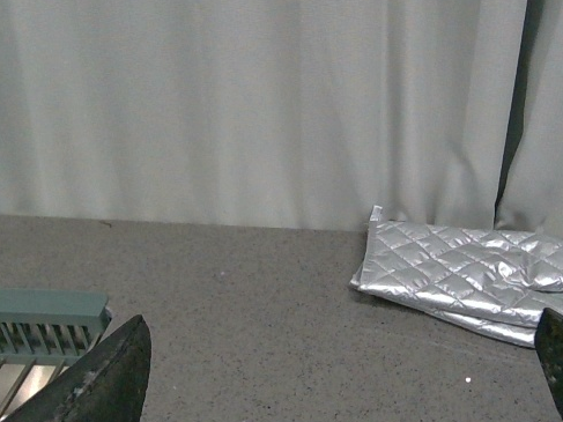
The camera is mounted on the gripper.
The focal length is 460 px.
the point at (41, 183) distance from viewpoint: 65.9 centimetres
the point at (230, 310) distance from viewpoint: 50.5 centimetres
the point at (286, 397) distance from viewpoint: 40.4 centimetres
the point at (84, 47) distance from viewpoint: 56.5 centimetres
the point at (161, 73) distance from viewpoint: 57.2 centimetres
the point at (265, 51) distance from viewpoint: 55.0 centimetres
